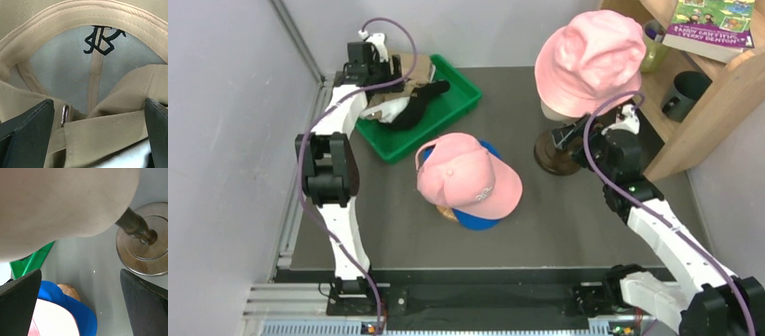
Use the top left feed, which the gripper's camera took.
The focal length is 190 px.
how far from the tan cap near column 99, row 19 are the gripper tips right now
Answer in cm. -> approximately 7.3 centimetres
